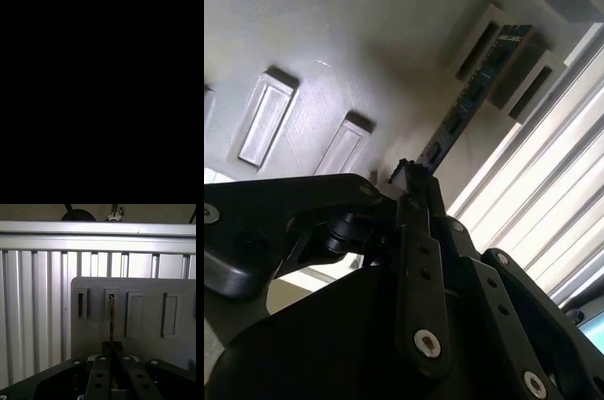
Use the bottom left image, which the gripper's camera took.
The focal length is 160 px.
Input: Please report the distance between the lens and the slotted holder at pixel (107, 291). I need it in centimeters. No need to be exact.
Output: The camera is 20 centimeters from the slotted holder at pixel (107, 291).
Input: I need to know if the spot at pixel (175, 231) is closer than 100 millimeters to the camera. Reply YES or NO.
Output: NO
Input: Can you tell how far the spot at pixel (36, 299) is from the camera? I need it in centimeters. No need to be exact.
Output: Estimated at 22 centimeters.
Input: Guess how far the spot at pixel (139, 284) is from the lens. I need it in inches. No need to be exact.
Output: It's roughly 8 inches from the lens.
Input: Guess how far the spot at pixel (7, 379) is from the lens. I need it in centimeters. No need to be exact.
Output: 23 centimeters or so.
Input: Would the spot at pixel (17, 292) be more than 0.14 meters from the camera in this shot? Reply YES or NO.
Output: YES
